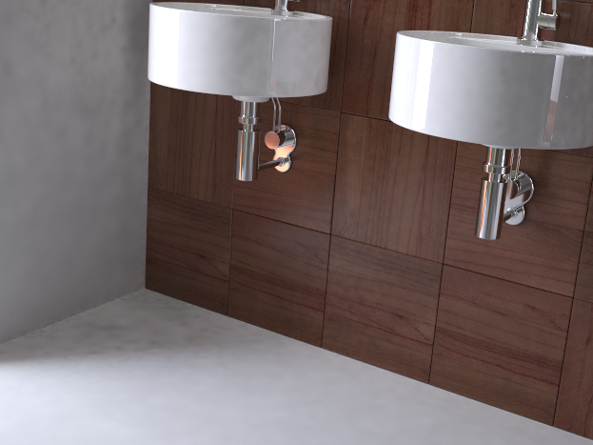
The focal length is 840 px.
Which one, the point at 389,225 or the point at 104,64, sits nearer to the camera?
the point at 389,225

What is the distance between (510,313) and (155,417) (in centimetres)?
83

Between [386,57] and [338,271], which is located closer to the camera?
[386,57]

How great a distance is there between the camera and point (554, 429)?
1926 mm

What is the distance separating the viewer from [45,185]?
218 cm

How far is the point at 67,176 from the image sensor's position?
223cm

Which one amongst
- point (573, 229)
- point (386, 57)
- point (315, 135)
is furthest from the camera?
point (315, 135)

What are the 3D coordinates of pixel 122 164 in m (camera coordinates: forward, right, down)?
(2.39, -0.49, -0.16)

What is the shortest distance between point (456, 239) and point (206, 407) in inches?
27.2

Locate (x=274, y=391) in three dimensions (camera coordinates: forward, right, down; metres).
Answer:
(2.02, -0.05, 0.40)

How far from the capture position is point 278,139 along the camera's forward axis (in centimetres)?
213

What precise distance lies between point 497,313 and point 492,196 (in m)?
0.37

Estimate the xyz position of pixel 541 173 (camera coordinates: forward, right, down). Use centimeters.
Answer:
(182, 54, -11)

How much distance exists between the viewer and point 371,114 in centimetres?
203

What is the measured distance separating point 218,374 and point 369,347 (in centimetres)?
39

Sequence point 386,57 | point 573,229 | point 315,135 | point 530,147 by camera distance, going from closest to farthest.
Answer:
point 530,147 → point 573,229 → point 386,57 → point 315,135

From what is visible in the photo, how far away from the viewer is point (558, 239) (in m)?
1.83

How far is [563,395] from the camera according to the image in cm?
190

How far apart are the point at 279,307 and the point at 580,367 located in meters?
0.82

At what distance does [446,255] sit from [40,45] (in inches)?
43.4

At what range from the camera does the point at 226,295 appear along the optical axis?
2.41 meters

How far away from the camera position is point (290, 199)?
2.21 m

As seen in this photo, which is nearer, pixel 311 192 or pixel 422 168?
pixel 422 168
